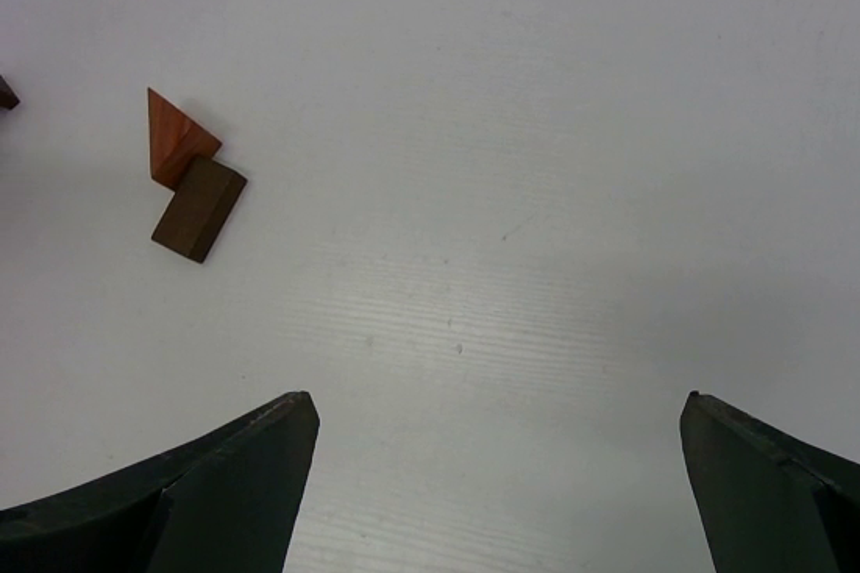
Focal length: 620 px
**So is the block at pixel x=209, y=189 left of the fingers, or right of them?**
left

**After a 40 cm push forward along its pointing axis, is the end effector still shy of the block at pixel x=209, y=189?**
no

